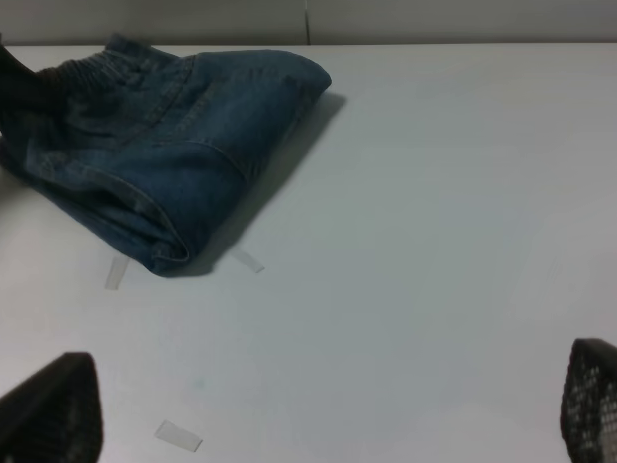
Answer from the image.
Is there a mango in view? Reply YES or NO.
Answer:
NO
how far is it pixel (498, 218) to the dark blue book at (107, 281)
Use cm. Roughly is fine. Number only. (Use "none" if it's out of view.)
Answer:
none
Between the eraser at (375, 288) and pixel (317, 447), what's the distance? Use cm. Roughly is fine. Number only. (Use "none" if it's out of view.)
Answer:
none
